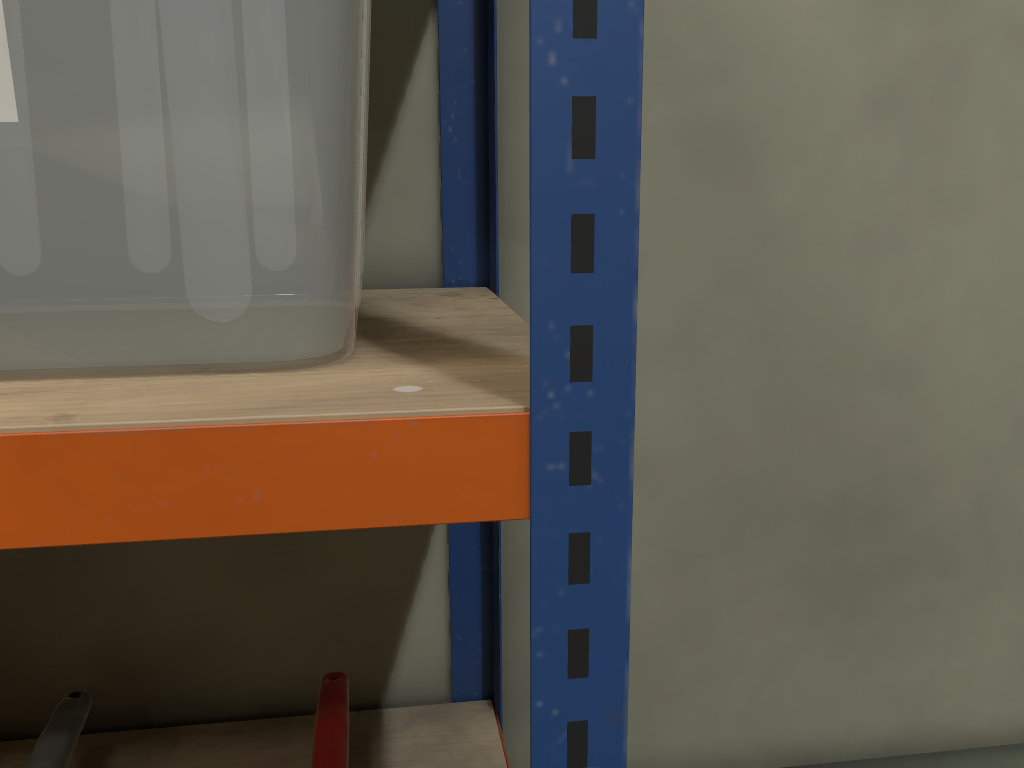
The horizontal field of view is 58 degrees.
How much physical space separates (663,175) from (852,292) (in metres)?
0.190

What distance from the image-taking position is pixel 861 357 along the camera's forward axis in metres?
0.780

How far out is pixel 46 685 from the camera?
2.410 ft

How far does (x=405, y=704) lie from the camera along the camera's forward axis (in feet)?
2.572

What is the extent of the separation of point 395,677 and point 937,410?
0.516m

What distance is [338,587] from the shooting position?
0.754 meters

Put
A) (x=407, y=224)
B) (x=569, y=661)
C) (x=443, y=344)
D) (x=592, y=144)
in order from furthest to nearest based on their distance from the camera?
(x=407, y=224)
(x=443, y=344)
(x=569, y=661)
(x=592, y=144)

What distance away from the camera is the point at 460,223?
70.1cm

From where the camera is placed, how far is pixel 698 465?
0.778 m

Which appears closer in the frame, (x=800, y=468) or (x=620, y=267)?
(x=620, y=267)

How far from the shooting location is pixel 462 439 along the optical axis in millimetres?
326

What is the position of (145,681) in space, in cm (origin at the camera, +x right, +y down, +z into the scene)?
(-29.5, 23.9, 74.6)

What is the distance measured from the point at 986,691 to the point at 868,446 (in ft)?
0.923

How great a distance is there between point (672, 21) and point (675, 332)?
0.238m

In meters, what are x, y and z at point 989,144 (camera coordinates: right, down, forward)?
(0.390, -0.196, 0.757)

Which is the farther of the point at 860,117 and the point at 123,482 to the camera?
the point at 860,117

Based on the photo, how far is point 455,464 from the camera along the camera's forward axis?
1.074 feet

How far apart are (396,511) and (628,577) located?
3.53 inches

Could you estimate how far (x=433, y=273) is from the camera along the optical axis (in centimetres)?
71.2

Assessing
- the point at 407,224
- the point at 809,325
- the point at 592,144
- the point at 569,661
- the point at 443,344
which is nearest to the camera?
the point at 592,144

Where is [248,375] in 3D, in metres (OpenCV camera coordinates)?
(-0.109, -0.004, 0.384)

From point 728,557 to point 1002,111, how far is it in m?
0.429

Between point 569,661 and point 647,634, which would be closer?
point 569,661
